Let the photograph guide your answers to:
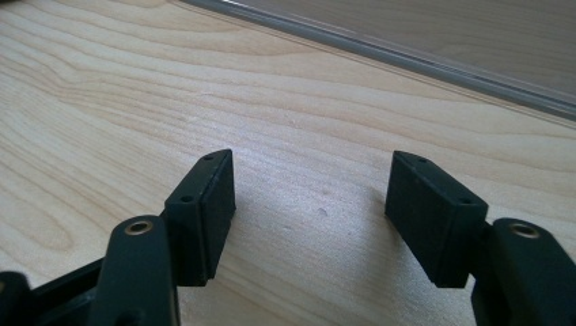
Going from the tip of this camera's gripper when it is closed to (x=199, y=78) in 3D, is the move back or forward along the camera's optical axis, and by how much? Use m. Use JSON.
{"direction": "forward", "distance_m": 0.029}

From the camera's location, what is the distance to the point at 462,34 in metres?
0.158

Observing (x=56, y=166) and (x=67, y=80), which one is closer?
(x=56, y=166)

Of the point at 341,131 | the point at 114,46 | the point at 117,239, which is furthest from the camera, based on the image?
the point at 114,46

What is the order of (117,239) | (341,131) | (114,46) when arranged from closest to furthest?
(117,239)
(341,131)
(114,46)

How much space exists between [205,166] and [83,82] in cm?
10.1

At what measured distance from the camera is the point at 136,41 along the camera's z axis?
0.153m

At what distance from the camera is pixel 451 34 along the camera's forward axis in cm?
15.8

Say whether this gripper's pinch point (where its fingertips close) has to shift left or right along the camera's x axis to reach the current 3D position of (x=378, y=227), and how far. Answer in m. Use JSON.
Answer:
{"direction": "right", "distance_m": 0.024}

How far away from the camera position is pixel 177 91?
5.38 inches

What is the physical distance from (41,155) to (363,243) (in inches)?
5.19

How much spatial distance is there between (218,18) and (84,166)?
102 mm

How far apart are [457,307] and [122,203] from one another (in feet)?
0.395

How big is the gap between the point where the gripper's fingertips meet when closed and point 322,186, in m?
0.006

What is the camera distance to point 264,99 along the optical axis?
0.135m

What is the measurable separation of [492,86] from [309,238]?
11.6 cm

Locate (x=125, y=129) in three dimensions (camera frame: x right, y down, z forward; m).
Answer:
(-0.069, -0.014, 0.126)

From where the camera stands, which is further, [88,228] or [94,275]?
[88,228]

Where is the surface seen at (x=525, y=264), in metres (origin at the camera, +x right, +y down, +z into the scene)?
(0.044, 0.019, 0.054)

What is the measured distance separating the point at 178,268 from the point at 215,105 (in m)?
0.083

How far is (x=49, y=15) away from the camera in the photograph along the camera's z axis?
164 millimetres

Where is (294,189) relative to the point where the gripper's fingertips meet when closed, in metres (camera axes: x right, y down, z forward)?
(-0.006, 0.004, 0.001)

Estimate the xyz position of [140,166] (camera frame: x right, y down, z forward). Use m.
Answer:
(-0.059, 0.001, 0.117)

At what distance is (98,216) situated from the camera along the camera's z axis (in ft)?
0.352

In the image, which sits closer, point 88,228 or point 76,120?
point 88,228

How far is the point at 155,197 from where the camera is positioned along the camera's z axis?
0.364 feet

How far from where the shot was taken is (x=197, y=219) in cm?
6.6
